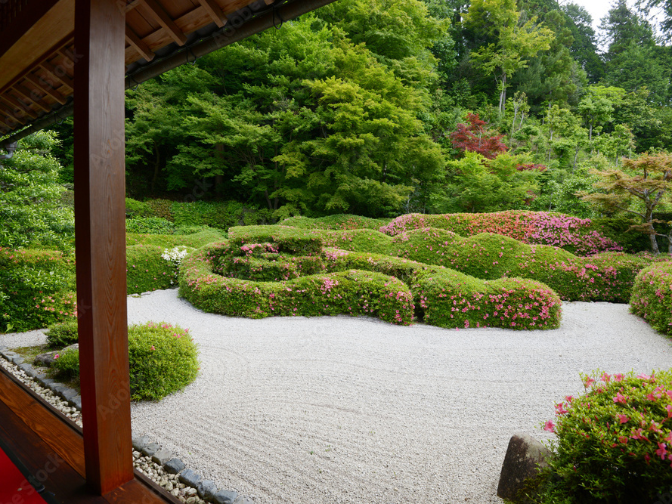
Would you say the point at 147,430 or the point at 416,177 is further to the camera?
the point at 416,177

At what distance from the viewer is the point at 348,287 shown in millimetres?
5213

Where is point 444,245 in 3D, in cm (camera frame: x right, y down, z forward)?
(216, -14, 702)

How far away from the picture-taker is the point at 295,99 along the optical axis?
39.8ft

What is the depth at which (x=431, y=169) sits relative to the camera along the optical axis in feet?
37.8

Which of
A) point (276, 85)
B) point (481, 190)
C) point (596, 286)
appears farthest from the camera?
point (276, 85)

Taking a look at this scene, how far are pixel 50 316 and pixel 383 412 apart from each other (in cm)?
436

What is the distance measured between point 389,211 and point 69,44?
10830mm

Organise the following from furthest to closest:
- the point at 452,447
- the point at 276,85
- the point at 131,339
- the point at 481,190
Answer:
1. the point at 276,85
2. the point at 481,190
3. the point at 131,339
4. the point at 452,447

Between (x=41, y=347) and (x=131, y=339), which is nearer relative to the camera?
(x=131, y=339)

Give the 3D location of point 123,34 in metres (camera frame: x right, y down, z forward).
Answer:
(-0.83, -0.85, 1.37)

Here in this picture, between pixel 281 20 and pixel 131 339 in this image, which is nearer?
pixel 281 20

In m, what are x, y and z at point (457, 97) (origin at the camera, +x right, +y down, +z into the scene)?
(6.01, -7.66, 17.48)

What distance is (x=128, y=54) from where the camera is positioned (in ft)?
6.69

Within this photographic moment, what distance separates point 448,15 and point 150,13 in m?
22.5

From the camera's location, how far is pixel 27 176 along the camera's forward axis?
4358 millimetres

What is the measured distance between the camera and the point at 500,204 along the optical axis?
1055cm

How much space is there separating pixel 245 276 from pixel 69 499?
4.80 meters

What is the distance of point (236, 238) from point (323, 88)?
6014 mm

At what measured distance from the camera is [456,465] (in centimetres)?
226

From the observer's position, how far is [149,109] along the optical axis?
12.4 meters

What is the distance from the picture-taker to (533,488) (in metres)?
1.76

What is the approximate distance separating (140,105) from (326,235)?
9400 mm
